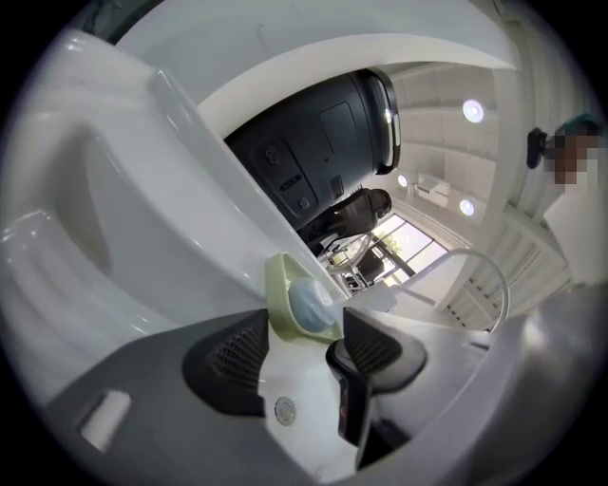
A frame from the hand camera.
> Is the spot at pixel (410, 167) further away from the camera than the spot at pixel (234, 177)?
Yes
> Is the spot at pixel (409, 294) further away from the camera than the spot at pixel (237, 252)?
Yes
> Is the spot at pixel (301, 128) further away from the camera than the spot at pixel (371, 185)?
No
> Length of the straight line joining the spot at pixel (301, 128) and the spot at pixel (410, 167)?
Approximately 672.0 cm
